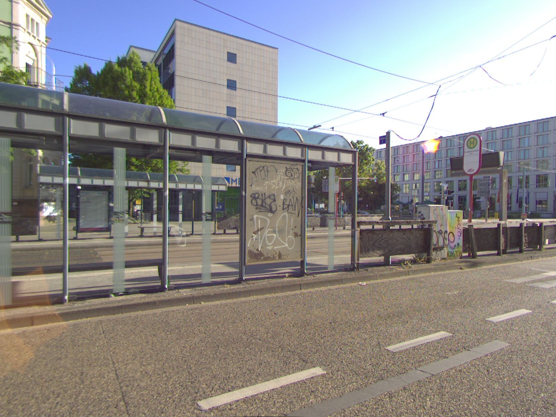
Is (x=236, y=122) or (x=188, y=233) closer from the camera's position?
(x=236, y=122)

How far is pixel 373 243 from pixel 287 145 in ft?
10.4

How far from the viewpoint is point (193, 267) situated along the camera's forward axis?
7279 mm

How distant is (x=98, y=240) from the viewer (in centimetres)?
1322

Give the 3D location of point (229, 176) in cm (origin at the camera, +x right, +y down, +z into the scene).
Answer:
(-626, -393, 4334)

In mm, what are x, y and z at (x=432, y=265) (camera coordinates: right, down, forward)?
(3738, 1332, 8395)

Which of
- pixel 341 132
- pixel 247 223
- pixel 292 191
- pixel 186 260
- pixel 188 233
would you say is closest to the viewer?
pixel 247 223

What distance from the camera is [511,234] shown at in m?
11.7

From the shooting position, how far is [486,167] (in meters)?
11.7

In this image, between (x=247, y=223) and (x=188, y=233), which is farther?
(x=188, y=233)

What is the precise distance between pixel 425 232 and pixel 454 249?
1.67 meters

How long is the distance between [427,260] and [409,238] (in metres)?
0.68

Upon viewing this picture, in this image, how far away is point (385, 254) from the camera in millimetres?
8421

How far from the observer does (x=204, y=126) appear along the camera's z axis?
568 centimetres

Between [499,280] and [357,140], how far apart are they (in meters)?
70.3

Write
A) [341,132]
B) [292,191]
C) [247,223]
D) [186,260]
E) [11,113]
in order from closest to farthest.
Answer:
[11,113], [247,223], [292,191], [341,132], [186,260]

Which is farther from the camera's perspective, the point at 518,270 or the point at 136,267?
the point at 518,270

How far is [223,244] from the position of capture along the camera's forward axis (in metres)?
13.6

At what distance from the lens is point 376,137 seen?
872 cm

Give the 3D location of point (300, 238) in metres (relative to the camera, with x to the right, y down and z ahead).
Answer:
(0.43, 0.57, 6.77)

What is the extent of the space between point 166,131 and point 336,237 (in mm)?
12845

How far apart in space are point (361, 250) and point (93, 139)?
5970 millimetres

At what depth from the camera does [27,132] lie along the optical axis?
563 centimetres
